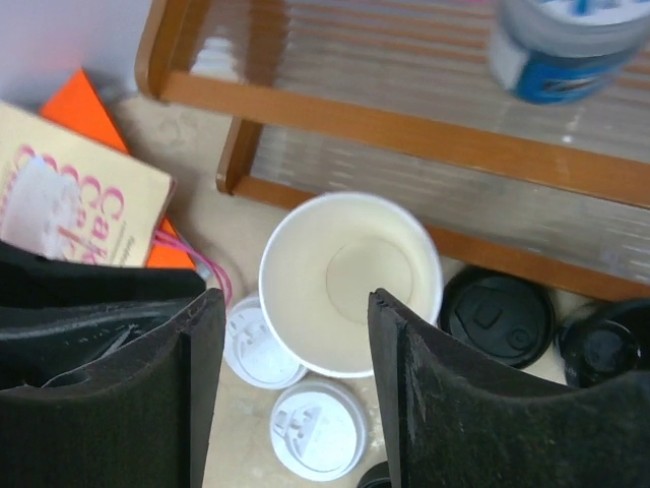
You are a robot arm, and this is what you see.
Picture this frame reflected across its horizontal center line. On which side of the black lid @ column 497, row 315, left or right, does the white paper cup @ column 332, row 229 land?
left
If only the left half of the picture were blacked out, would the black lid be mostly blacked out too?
no
